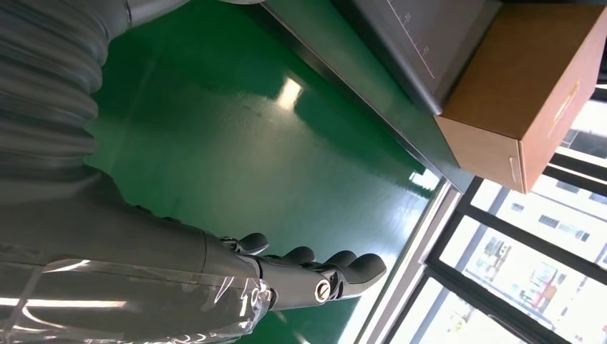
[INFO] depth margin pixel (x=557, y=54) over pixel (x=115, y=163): 13.6 centimeters.
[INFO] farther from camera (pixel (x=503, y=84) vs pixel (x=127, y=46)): Pixel (x=503, y=84).
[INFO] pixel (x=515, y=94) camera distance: 40.0 centimeters.
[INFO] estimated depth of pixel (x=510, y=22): 41.8 centimeters.
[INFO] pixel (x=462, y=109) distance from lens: 44.2 centimeters.
